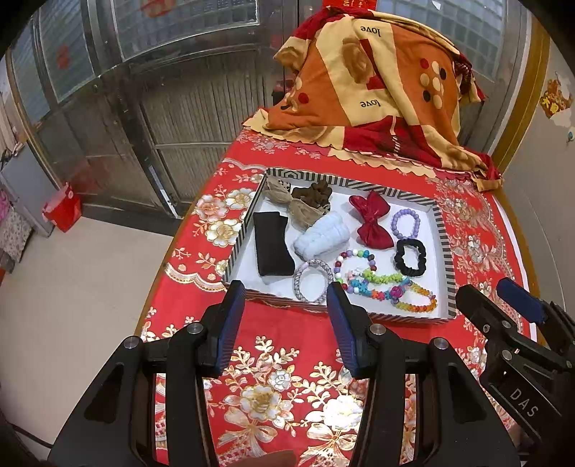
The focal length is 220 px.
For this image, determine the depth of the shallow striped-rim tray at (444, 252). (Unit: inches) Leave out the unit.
11.7
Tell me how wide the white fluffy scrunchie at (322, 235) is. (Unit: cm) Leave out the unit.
4.4
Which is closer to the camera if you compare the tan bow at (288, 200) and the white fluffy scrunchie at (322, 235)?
white fluffy scrunchie
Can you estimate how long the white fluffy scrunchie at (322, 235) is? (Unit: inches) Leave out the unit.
3.3
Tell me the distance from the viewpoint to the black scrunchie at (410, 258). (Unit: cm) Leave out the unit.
32.0
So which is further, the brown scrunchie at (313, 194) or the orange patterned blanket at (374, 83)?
orange patterned blanket
